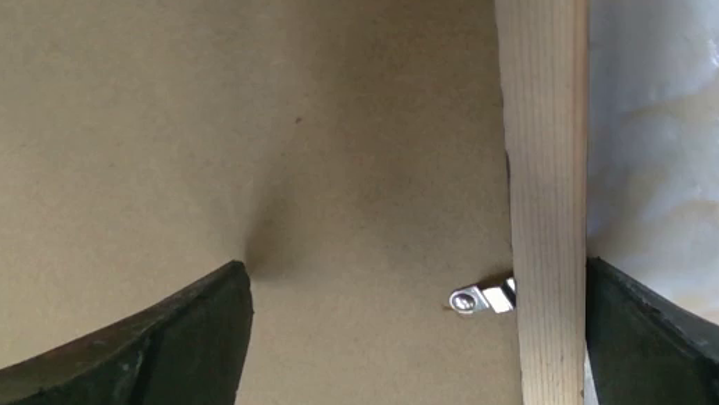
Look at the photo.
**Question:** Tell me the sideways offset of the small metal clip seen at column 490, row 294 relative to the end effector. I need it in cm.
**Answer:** right 1.9 centimeters

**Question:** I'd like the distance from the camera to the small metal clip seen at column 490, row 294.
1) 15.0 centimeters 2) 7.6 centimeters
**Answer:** 1

